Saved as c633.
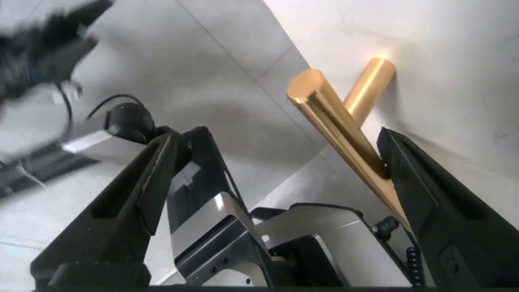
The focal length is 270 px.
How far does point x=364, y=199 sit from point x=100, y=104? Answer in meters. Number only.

0.804

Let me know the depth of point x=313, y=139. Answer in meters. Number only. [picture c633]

0.978

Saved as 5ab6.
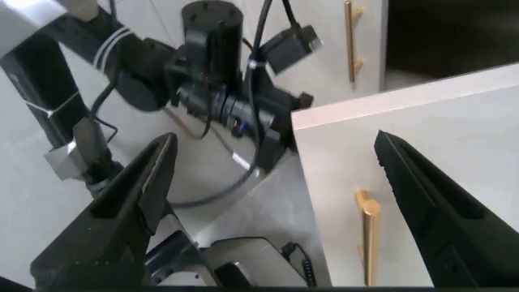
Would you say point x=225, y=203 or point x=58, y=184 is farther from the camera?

point x=225, y=203

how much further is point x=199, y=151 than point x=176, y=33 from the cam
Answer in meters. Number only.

0.269

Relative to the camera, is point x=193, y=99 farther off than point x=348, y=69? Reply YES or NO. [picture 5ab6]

NO

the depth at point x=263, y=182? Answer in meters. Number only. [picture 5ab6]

1.120

